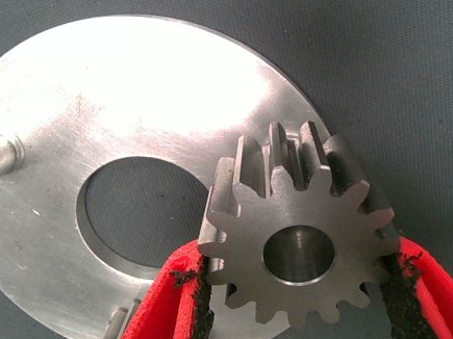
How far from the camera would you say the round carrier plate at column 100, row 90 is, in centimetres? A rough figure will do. Roughly 12 centimetres
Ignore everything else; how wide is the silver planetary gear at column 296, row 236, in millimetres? Roughly 38 millimetres
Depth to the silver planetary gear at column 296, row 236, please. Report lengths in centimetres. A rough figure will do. Roughly 9 centimetres
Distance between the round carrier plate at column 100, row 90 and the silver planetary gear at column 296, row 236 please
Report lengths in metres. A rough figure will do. Roughly 0.07 metres
